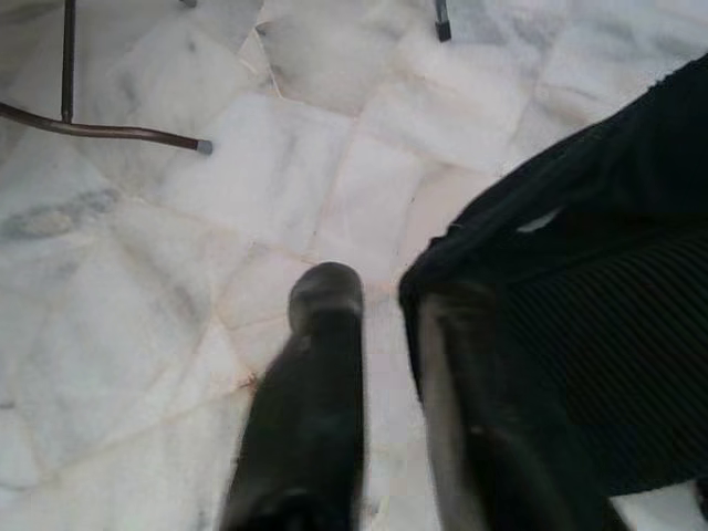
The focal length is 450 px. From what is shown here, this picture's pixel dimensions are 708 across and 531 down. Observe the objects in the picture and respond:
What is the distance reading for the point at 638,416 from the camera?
115 millimetres

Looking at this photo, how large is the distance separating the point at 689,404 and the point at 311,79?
2.874 ft

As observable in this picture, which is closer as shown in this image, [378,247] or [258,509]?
[258,509]

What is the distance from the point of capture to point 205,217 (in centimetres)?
82.2

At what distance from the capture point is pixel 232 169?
2.764 feet

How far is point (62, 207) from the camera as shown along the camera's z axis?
2.895 ft

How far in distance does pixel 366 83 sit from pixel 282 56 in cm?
19.1

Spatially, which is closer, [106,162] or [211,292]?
[211,292]

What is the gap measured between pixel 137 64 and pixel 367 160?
1.867 ft

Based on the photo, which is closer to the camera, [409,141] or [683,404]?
[683,404]

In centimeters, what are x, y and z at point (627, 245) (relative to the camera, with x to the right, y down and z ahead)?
(7.0, -0.5, 11.7)

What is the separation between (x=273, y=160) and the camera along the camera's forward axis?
0.834 metres

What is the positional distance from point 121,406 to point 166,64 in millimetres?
687

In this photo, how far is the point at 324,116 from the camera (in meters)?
0.846

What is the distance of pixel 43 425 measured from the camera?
2.489 feet

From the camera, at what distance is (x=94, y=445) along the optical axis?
0.732 metres

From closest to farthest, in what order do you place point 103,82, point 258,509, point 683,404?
point 258,509 → point 683,404 → point 103,82

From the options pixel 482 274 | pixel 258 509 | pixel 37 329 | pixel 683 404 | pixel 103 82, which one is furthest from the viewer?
pixel 103 82

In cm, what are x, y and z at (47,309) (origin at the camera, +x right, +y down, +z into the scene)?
(-56.7, 8.3, 82.3)

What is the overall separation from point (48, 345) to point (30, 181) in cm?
35.1

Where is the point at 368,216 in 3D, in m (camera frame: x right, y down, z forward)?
(0.019, -0.080, 0.767)

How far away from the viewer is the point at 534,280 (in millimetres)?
117

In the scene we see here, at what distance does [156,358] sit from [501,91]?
75.4cm
